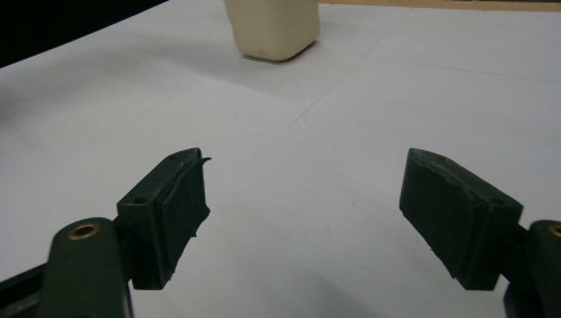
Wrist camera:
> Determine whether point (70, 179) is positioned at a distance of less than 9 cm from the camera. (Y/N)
N
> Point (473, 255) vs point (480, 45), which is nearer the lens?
point (473, 255)
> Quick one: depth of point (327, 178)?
17.9 cm
